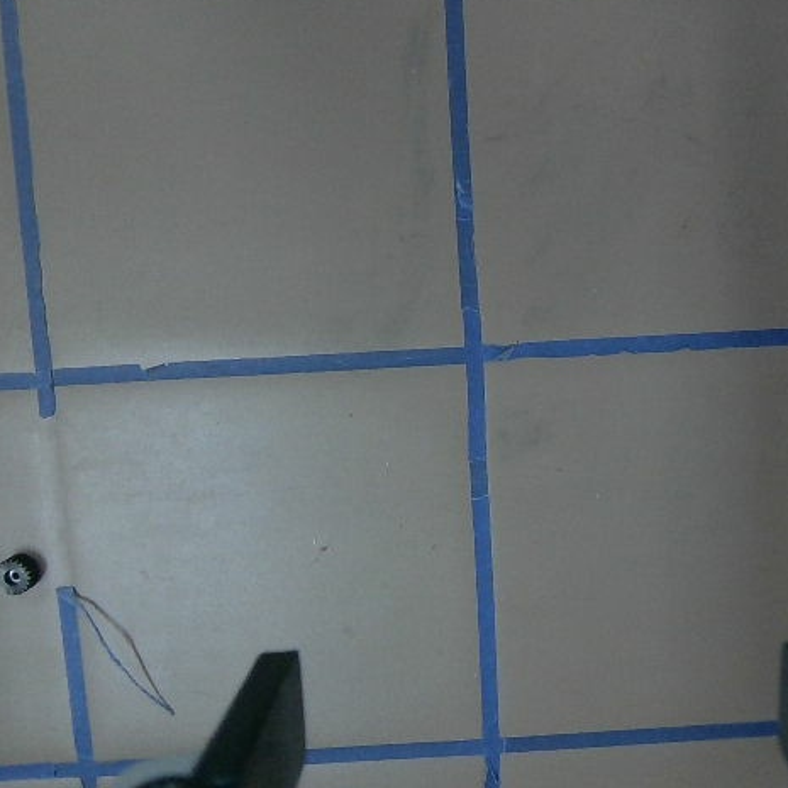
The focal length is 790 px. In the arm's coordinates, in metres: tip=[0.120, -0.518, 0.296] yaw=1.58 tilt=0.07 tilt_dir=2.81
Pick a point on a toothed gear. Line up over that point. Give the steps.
Toothed gear: at (21, 571)
Spot straight below the gripper: (488, 458)
Gap right in the picture ≈ -0.271 m
Gap up in the picture ≈ -0.057 m
Picture right, in the arm's axes = (cos(yaw), sin(yaw)) = (cos(1.58), sin(1.58)) = (-0.009, 1.000)
Picture up, in the arm's axes = (-sin(yaw), cos(yaw)) = (-1.000, -0.009)
Move = gap right × picture right + gap up × picture up = -0.271 × (-0.009, 1.000) + (-0.057) × (-1.000, -0.009) = (0.059, -0.270) m
New position = tip + move = (0.120, -0.518) + (0.059, -0.270) = (0.179, -0.788) m
Distance to move = √(0.059² + (-0.270)²) = 0.276 m
Lined up to begin with (within 0.02 m)? 0.276 ≥ 0.02, so no
